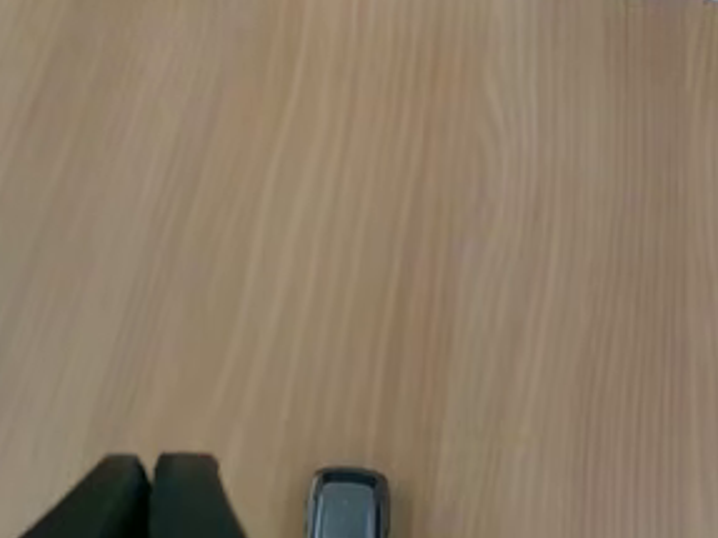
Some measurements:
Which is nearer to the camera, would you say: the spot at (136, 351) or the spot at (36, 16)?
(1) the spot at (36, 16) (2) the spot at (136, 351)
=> (2) the spot at (136, 351)
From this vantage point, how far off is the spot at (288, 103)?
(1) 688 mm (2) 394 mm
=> (2) 394 mm
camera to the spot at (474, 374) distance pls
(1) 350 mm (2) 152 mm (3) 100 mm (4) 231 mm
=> (1) 350 mm
